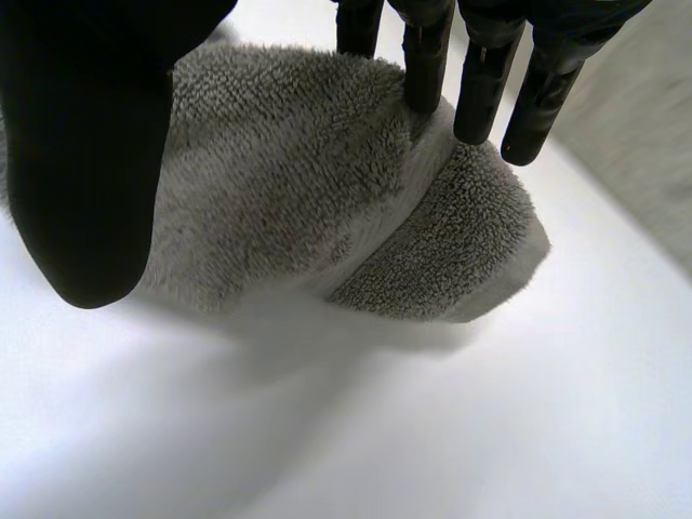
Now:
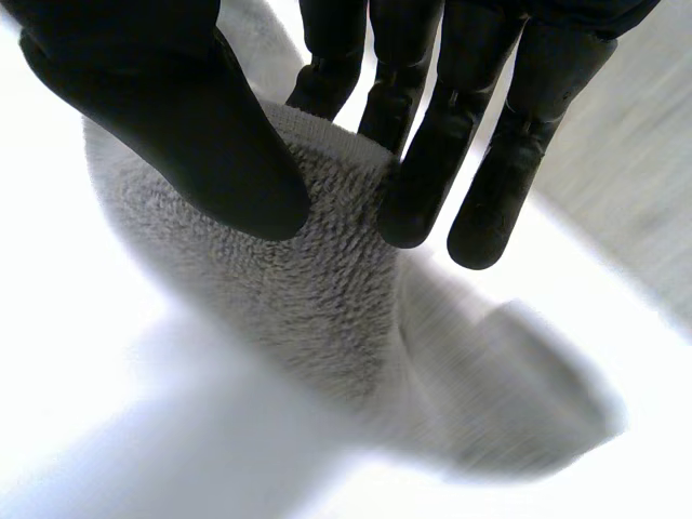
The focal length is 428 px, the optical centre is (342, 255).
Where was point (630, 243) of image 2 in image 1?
[676, 201]
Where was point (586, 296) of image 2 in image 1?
[624, 248]
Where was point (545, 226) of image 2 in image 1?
[596, 182]
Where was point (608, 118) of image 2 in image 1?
[669, 79]
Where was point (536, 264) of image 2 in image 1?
[580, 217]
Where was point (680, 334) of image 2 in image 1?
out of view
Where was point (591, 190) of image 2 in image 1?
[644, 150]
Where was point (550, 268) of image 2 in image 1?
[593, 222]
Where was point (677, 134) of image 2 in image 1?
out of view
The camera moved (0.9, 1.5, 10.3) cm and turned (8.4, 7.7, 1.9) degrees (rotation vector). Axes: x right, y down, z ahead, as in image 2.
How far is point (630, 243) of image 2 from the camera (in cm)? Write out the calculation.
Same point in image 1: (676, 201)
Lens distortion: small
Corrected for the turn = (676, 201) rotated by (-8.4, -7.7, -1.9) degrees = (589, 257)
Shift in x = 589 - 630 = -41 px
Pixels from centre = 589 - 342 = 247 px
Depth = (focal length × move right - pixels from centre × move ahead) / shift = (428 × 0.9 - 247 × 10.3) / (-41) = (385.2 - 2544.1) / (-41) = -2158.9 / (-41) = 52.7 cm
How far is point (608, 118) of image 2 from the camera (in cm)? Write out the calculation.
Same point in image 1: (669, 79)
Lens distortion: small
Corrected for the turn = (669, 79) rotated by (-8.4, -7.7, -1.9) degrees = (570, 152)
Shift in x = 570 - 608 = -38 px
Pixels from centre = 570 - 342 = 228 px
Depth = (focal length × move right - pixels from centre × move ahead) / shift = (428 × 0.9 - 228 × 10.3) / (-38) = (385.2 - 2348.4) / (-38) = -1963.2 / (-38) = 51.7 cm
